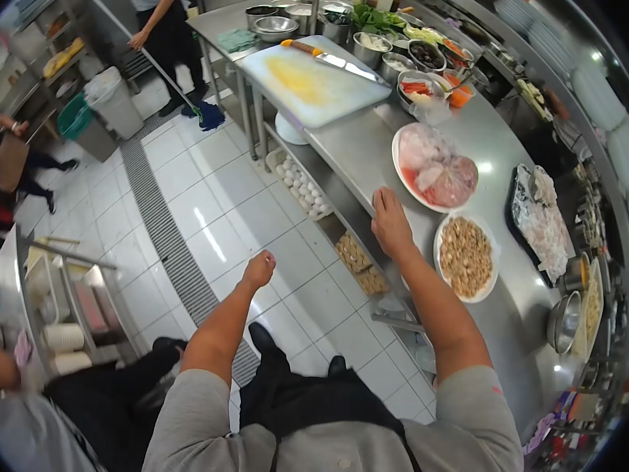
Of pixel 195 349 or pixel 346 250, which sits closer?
pixel 195 349

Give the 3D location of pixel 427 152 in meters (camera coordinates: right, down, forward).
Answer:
(0.283, -0.205, 0.524)

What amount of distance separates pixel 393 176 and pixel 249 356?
45.40 inches

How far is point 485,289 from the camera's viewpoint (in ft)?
1.653

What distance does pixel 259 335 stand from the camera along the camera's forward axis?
120.7cm

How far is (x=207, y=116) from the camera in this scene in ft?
4.968

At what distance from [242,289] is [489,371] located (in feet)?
1.648

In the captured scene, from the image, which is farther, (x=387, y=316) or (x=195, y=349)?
(x=387, y=316)

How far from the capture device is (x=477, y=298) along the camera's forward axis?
48.9cm

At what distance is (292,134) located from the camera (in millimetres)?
934

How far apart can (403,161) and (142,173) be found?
167.4 cm

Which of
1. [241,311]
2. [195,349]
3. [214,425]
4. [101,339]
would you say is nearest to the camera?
[214,425]

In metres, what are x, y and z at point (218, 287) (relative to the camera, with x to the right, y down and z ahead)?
(-0.571, 0.310, 1.334)

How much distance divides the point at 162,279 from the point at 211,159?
839 millimetres

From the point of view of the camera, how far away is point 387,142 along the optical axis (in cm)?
61.6

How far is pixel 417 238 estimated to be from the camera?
565 millimetres

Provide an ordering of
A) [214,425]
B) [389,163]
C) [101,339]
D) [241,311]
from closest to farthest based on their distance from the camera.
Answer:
[214,425] < [241,311] < [389,163] < [101,339]

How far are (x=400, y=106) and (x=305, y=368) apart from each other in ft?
4.155

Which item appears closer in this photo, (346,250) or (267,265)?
(267,265)

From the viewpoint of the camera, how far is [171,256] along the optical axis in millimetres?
1265

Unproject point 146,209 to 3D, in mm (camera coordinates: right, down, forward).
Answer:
(-1103, -177, 1307)

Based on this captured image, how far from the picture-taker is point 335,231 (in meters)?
1.157

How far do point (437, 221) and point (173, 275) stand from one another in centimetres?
137.0
